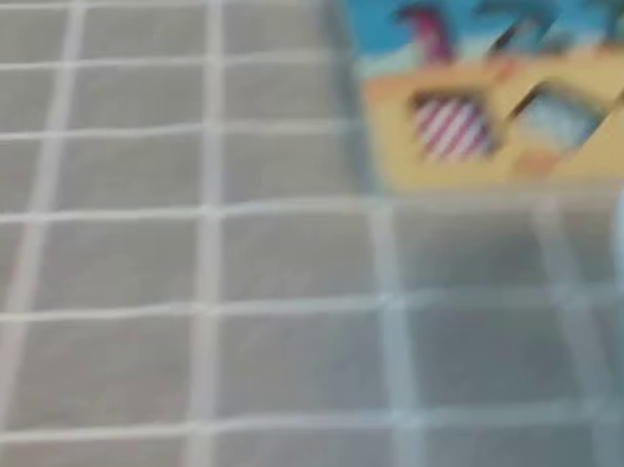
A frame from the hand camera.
[INFO] the surface at column 212, row 22 distance from viewpoint: 43 centimeters
[INFO] the surface at column 468, row 331 depth from viewpoint: 31 centimeters
[INFO] front-most of the surface at column 42, row 382, the surface at column 177, row 34: the surface at column 42, row 382
[INFO] foreground pick, the surface at column 575, row 210 vs the surface at column 298, row 374: the surface at column 298, row 374
[INFO] depth at the surface at column 16, row 295: 32 centimeters
[INFO] the surface at column 212, row 22 distance from the surface at column 468, row 331: 17 centimeters
